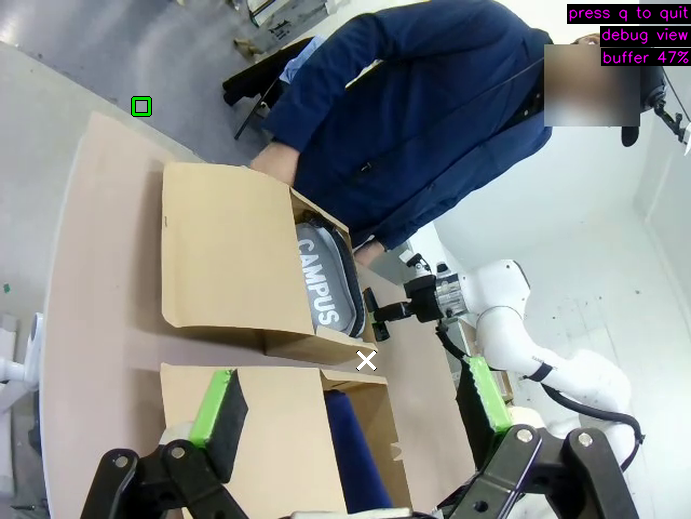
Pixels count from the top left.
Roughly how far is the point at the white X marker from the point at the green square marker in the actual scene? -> approximately 1535 mm
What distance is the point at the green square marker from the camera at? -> approximately 1519 mm
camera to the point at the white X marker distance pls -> approximately 750 mm
